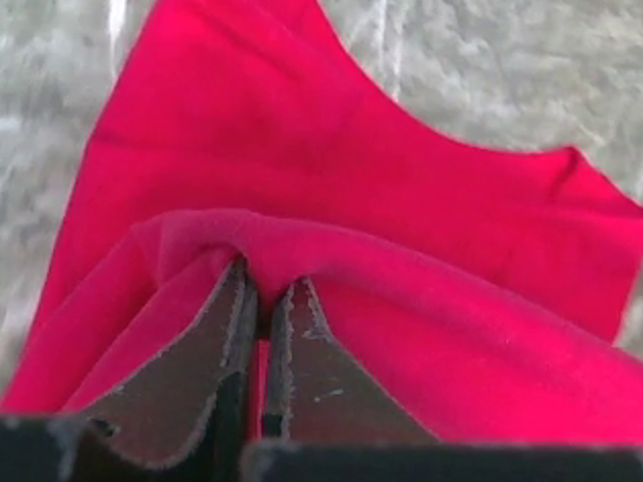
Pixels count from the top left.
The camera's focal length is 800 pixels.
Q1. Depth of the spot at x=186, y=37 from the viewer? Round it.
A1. It's about 26 cm away.

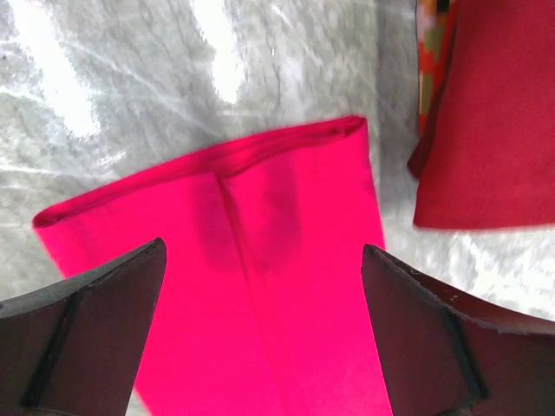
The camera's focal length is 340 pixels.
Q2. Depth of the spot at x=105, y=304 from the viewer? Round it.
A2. It's about 10 cm away.

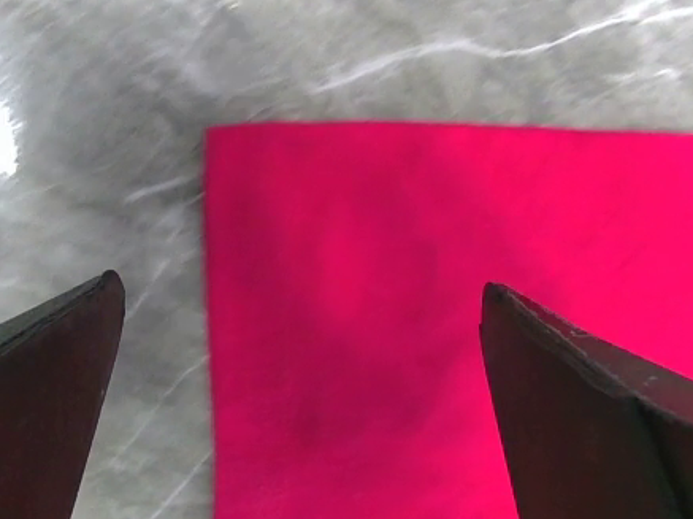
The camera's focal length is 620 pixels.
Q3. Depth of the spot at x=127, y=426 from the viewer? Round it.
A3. It's about 18 cm away.

